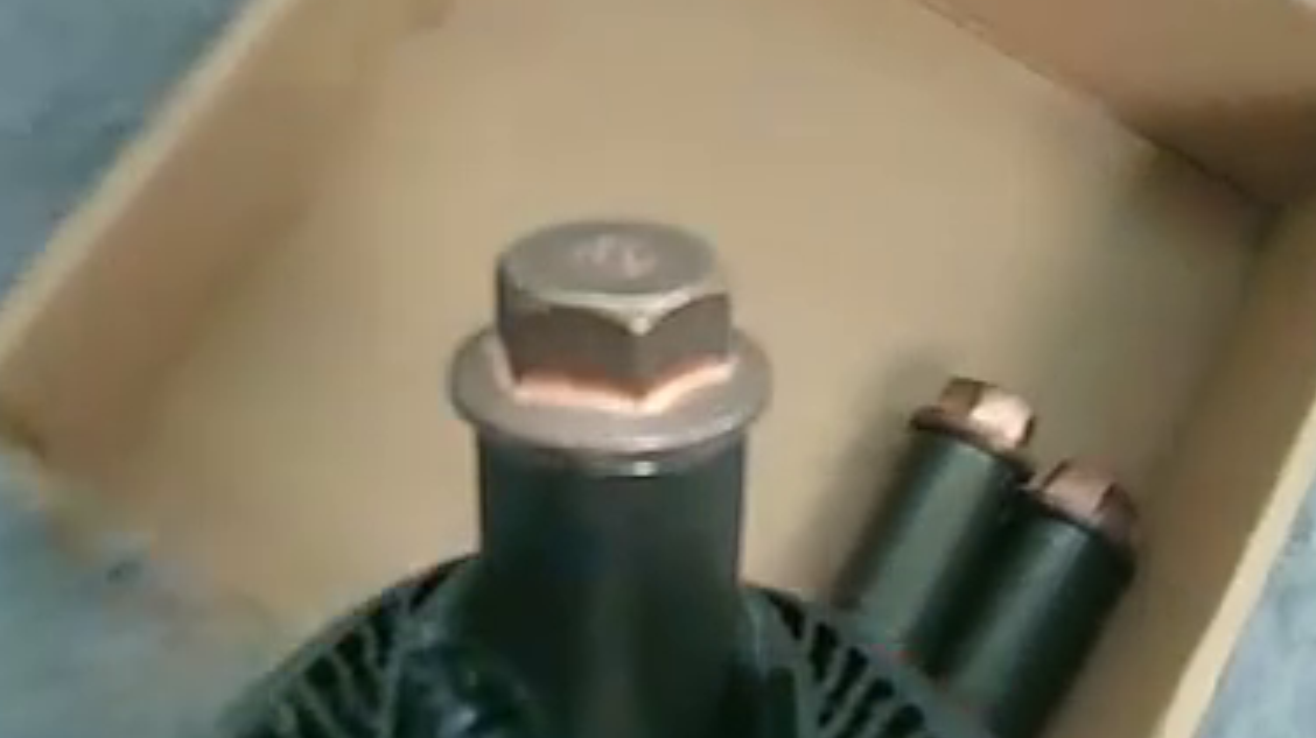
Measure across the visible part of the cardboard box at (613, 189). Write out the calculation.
True span ≈ 15.2 cm
Edges: (245, 6), (1285, 525)
Span in pixels = √((1285 - 245)² + (525 - 6)²) = 1162 px
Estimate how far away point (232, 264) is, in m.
0.24
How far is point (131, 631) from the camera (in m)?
0.23
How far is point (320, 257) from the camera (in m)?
0.25
